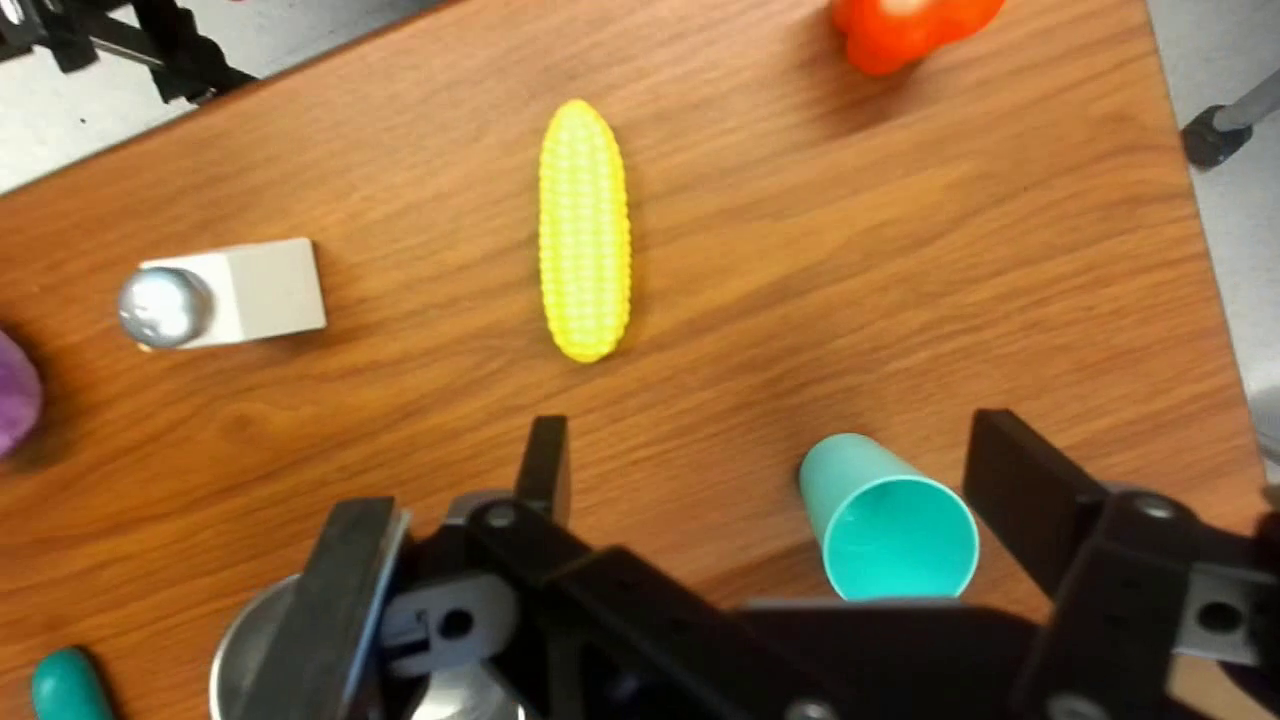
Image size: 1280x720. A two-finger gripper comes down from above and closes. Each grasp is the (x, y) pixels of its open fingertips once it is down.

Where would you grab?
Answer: [[519, 235], [657, 234]]

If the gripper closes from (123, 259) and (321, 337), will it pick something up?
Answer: Yes

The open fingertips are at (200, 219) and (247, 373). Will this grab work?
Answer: Yes

